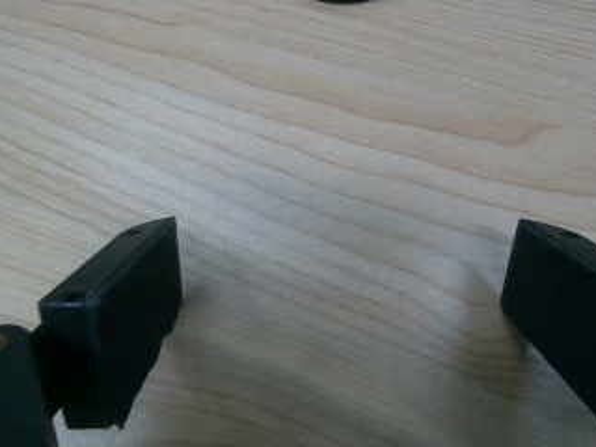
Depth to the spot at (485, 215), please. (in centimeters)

around 11.4 cm

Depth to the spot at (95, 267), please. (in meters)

around 0.068 m

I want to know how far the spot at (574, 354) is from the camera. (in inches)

around 2.8 in

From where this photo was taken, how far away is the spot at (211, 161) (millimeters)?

around 123 mm

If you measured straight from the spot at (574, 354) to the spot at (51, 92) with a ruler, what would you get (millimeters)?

around 164 mm

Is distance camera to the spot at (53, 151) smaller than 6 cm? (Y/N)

N

